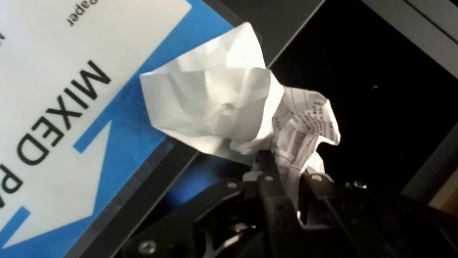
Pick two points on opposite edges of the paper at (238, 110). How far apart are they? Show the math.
True size ≈ 9.1 cm
Edge pixels: (181, 55), (301, 172)
Size in the image = √((301 − 181)² + (172 − 55)²) = 168 px
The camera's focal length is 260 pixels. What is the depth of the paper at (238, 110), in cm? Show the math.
Depth = focal length × true size / size in the image = 260 × 9.1 / 168 = 14.1 cm
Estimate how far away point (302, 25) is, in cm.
16.5
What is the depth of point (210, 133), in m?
0.157
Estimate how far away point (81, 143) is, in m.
0.159
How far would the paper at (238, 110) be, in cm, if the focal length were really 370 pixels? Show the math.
Depth = focal length × true size / size in the image = 370 × 9.1 / 168 = 20.0 cm
